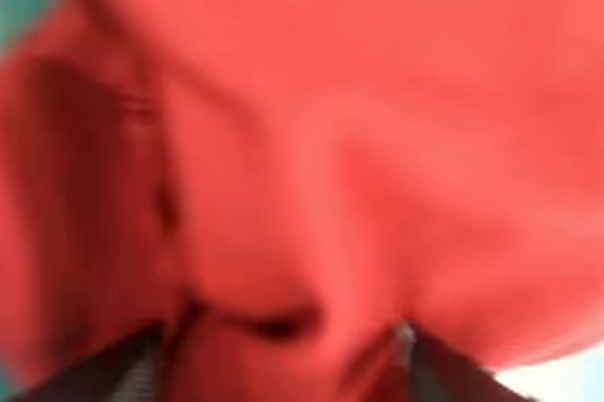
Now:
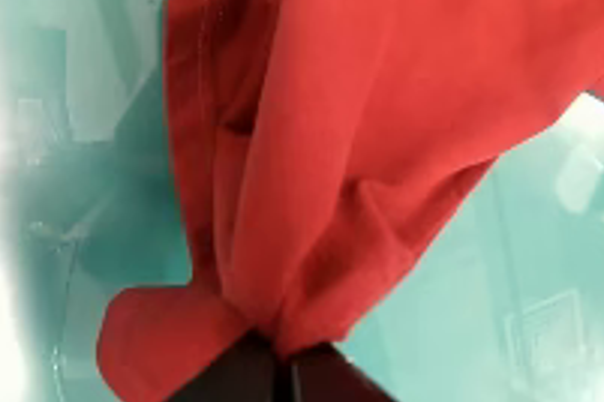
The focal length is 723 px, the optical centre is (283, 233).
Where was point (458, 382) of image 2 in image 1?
out of view
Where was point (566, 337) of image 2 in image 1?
out of view
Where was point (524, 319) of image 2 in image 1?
out of view
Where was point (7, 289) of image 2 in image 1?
out of view
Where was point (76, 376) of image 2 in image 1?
out of view
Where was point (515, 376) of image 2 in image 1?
out of view
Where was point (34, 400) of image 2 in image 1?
out of view
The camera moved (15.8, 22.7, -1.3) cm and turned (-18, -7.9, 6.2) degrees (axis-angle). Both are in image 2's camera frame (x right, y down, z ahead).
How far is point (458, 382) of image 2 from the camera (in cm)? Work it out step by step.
Same point in image 1: out of view, so can't triangulate
Estimated depth ≈ 37.8 cm
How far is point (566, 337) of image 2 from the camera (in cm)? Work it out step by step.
Same point in image 1: out of view, so can't triangulate
Estimated depth ≈ 39.8 cm
